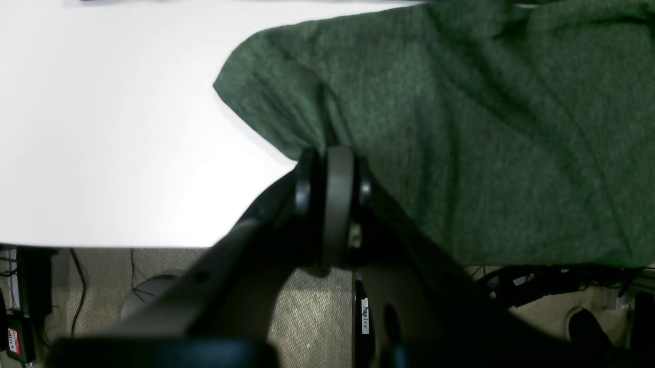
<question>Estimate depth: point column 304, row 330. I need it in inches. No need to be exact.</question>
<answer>31 inches</answer>
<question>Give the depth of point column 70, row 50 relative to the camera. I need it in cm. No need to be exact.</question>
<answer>13 centimeters</answer>
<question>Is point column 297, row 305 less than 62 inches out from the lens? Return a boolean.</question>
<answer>true</answer>
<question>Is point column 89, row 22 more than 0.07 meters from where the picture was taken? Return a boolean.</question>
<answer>true</answer>
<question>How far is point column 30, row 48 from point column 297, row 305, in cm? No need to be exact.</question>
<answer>78 centimeters</answer>
